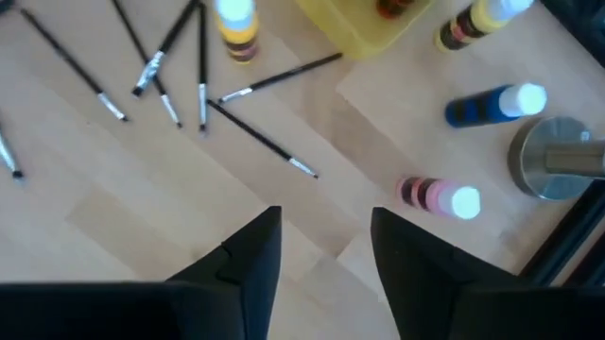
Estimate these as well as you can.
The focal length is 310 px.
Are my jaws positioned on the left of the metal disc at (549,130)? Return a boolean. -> True
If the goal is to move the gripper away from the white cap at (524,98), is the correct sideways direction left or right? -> Left
